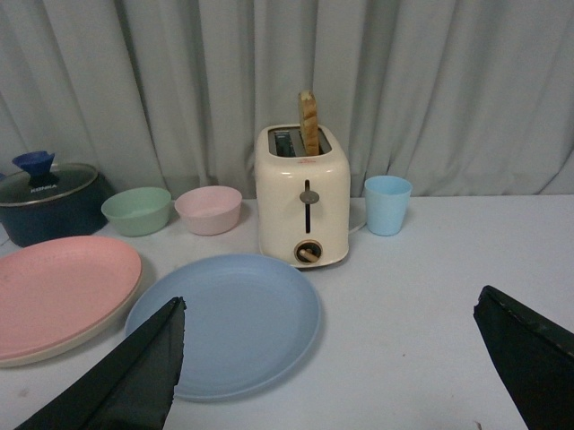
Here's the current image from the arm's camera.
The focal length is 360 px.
Horizontally in the image, the pale blue cup at x=397, y=190 is, relative to the pink plate at x=66, y=287, to the right.
For the toaster at x=303, y=190 to get to the pale blue cup at x=397, y=190, it must be dragged across the image to the right.
To reach the blue plate at x=254, y=308, the pink plate at x=66, y=287 would have to move horizontally in the image, toward the right.
Looking at the image, the toaster at x=303, y=190 is positioned relative to the pink plate at x=66, y=287 in this vertical direction: up.
